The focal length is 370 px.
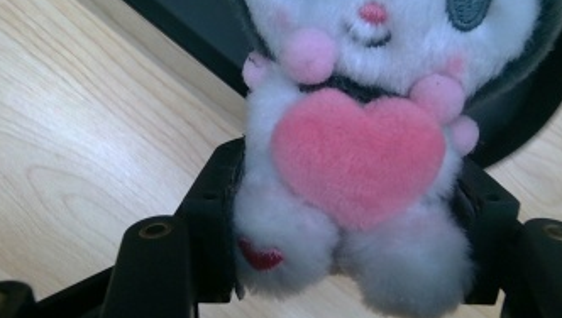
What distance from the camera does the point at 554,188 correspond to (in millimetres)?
185

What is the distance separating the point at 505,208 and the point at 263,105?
5.3 cm

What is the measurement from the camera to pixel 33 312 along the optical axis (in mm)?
60

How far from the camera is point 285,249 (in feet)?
0.24

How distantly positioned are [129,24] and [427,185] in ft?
0.54

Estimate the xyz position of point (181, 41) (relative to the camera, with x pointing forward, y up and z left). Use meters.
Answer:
(0.180, 0.057, 0.047)

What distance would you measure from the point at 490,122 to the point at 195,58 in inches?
5.92

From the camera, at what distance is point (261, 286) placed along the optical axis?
7.9 centimetres

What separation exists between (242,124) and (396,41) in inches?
4.81

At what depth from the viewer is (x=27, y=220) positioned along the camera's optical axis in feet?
0.61

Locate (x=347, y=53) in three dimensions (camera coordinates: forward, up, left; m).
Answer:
(0.071, 0.021, -0.013)

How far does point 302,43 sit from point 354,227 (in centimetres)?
3.7

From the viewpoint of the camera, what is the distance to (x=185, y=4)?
0.592 ft

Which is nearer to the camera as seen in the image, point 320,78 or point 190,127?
point 320,78

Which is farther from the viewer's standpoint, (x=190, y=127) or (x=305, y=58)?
(x=190, y=127)

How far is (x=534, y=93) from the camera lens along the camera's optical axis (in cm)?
17.2

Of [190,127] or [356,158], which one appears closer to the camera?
[356,158]

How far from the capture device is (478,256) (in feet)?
0.24

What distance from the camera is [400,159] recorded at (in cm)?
6.8

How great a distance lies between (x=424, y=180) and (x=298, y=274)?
31mm

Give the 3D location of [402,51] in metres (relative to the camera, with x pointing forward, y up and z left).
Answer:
(0.068, 0.021, -0.023)
